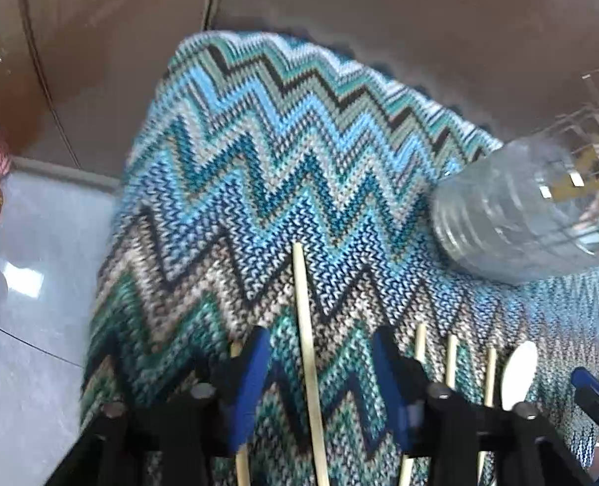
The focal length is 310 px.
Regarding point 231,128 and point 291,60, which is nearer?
point 231,128

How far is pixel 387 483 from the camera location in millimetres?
132

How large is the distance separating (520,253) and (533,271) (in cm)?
4.7

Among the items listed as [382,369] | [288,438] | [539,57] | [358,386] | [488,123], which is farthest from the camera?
[488,123]

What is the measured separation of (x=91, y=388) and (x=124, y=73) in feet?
1.122

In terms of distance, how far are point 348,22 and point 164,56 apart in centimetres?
19.4

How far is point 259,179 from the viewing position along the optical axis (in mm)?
166

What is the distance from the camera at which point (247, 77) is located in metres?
0.188

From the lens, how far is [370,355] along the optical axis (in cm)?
15.6

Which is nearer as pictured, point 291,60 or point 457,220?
point 457,220

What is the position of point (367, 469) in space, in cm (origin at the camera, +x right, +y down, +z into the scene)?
(3.6, 12.7, 13.3)

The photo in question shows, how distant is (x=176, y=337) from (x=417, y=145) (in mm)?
219

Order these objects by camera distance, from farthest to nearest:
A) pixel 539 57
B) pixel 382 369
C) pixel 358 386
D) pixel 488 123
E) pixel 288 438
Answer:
pixel 488 123 → pixel 539 57 → pixel 358 386 → pixel 288 438 → pixel 382 369

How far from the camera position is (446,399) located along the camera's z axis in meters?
0.069

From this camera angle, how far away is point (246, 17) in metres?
0.216

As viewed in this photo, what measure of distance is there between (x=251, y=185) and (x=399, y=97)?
171 mm

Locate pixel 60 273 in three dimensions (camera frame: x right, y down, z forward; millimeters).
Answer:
(-526, 61, 510)

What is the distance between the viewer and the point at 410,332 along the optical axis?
0.168 metres

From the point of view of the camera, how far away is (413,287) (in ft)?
0.587

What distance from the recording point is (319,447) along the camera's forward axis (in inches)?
5.10

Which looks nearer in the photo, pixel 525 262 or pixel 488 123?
pixel 525 262

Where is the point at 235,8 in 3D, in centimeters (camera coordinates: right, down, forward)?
(-6.1, -20.9, 20.7)

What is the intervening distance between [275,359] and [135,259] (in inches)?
3.19
